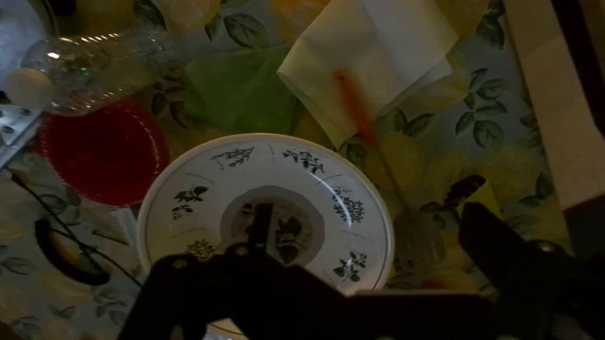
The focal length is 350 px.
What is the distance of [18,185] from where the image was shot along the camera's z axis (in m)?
0.498

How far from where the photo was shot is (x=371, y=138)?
436 millimetres

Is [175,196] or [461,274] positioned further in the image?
[461,274]

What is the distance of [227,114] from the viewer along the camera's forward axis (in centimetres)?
44.0

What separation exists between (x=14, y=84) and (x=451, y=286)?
0.580 m

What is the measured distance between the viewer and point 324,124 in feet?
1.421

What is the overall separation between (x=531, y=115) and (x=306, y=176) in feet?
0.950

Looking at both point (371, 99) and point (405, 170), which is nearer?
point (371, 99)

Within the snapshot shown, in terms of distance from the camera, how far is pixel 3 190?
19.76 inches

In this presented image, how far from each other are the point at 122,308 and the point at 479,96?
2.105 ft

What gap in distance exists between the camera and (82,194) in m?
0.456

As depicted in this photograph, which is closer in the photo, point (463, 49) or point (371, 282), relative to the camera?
point (463, 49)

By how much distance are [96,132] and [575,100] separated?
583mm

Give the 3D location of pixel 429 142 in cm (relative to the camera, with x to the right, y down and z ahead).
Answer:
(16.0, -3.9, 44.7)

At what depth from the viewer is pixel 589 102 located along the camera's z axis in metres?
0.419

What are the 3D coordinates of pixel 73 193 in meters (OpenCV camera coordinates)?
(-0.335, 0.030, 0.502)

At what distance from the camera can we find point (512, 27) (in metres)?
0.394

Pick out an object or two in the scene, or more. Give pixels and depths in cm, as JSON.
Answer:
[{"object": "patterned bowl", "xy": [264, 162], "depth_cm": 43.5}, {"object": "white napkin", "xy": [406, 33], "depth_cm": 38.3}, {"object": "spatula", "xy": [355, 107], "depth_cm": 41.8}]
